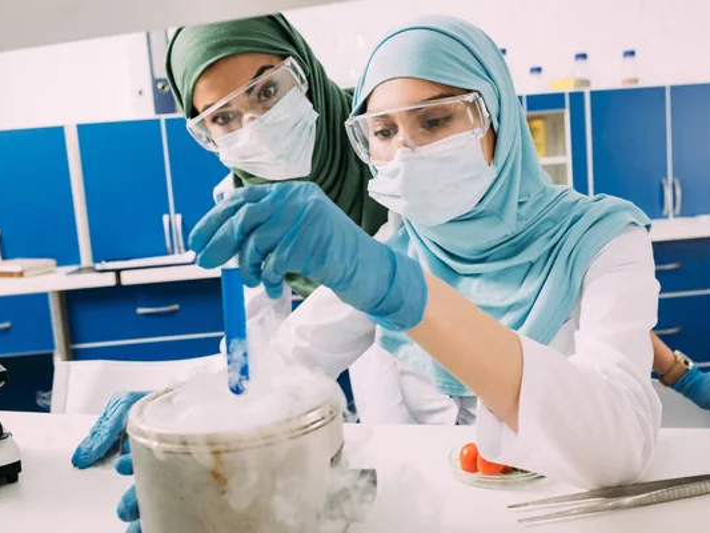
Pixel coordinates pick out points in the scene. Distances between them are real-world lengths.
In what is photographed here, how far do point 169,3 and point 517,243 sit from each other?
0.95m

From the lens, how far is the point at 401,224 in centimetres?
157

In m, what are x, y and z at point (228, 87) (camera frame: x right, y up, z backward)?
(-0.29, 0.41, -1.53)

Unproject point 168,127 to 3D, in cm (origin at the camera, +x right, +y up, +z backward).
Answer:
(-88, 66, -315)

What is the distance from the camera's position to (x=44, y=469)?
0.90m

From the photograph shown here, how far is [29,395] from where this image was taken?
137 inches

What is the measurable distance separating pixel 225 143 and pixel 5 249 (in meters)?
2.14

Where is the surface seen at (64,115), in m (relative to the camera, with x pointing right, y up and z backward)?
(-1.62, 0.84, -3.73)

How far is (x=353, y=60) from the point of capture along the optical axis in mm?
3714

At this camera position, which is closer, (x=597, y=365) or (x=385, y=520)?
(x=385, y=520)

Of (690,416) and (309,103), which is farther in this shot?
(309,103)

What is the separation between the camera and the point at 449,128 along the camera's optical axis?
123 cm

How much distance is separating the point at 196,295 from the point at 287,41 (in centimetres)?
174

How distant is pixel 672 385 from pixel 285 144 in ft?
3.39

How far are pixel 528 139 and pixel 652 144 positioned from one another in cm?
225

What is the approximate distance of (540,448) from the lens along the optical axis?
2.40 ft

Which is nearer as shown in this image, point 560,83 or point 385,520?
point 385,520

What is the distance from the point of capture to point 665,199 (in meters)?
3.33

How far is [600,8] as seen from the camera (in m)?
3.56

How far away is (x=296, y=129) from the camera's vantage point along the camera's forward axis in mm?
1622

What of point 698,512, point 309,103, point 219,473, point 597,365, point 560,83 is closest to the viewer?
point 219,473

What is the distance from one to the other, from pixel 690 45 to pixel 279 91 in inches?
117

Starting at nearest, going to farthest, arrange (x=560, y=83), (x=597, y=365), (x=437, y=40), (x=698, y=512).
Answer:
1. (x=698, y=512)
2. (x=597, y=365)
3. (x=437, y=40)
4. (x=560, y=83)
